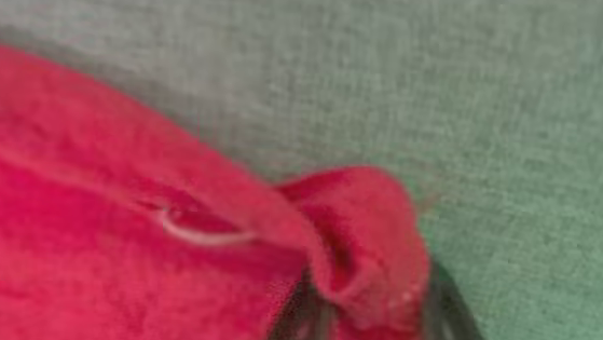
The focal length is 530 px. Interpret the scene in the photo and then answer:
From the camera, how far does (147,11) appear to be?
0.287 feet

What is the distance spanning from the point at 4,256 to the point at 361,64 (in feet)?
0.250

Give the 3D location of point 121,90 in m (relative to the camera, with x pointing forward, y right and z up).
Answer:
(0.090, -0.029, 0.013)

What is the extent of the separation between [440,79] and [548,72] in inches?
0.66

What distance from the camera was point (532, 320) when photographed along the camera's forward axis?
0.295 ft

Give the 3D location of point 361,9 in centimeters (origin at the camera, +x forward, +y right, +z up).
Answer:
(8.2, 0.9, 2.5)

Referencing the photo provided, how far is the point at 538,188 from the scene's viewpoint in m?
0.084

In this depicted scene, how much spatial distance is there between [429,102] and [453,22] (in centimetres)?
1.3

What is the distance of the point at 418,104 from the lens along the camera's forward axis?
8.4cm

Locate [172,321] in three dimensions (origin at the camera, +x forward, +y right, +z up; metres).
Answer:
(0.101, -0.024, -0.028)

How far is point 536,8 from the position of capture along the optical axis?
7.8 cm

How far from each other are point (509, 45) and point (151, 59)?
0.057m

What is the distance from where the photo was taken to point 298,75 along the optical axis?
0.086 meters

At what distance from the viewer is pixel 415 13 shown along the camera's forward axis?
0.265 ft

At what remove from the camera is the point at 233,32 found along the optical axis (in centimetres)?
8.6

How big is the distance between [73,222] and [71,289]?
1.4 cm

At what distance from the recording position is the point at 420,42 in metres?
0.082

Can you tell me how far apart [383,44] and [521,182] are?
3.2cm
